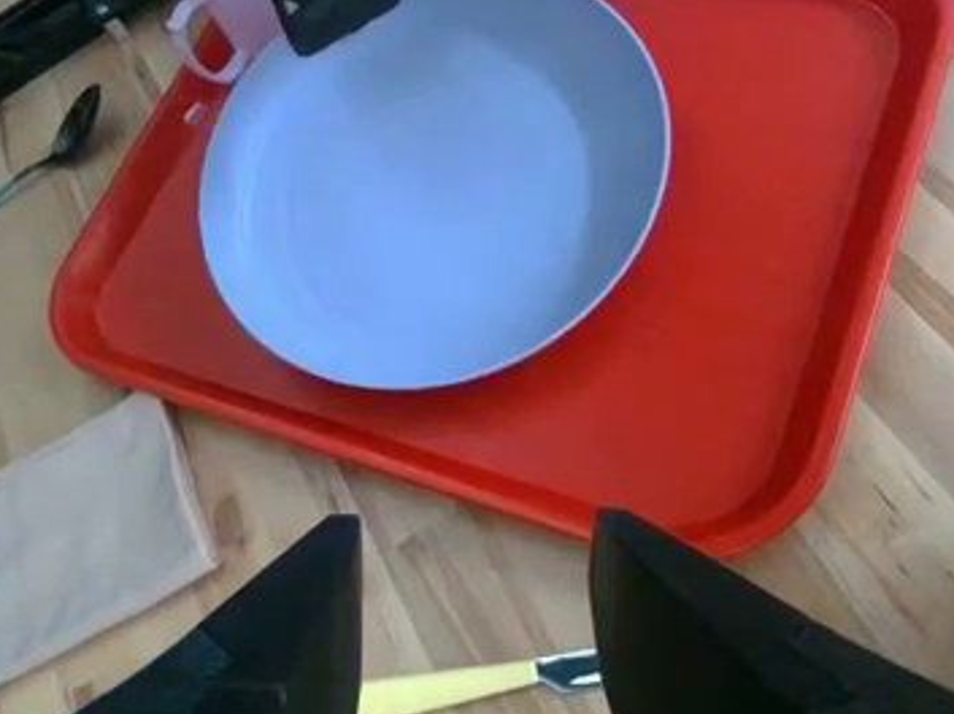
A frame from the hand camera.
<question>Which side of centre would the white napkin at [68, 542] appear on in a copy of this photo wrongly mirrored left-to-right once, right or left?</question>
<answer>right</answer>
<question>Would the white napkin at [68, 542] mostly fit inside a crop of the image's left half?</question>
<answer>yes</answer>
